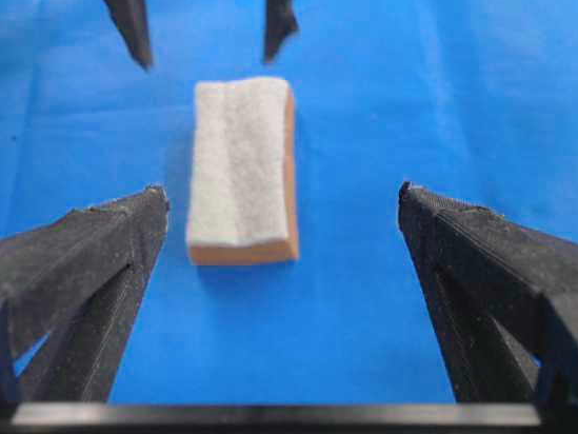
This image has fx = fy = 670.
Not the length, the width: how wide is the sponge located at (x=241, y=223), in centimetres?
5.6 cm
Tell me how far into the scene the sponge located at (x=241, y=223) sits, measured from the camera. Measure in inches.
13.7 in
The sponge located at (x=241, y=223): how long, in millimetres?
106 mm
